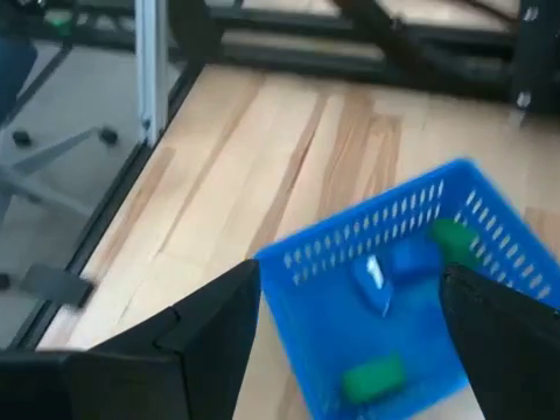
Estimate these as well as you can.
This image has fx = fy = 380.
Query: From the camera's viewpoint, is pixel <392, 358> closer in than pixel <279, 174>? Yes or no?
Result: yes
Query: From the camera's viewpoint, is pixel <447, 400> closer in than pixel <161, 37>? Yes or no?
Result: yes
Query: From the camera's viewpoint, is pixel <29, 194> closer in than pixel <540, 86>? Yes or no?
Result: no
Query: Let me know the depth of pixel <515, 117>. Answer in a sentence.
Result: The camera is 29 cm from pixel <515, 117>.
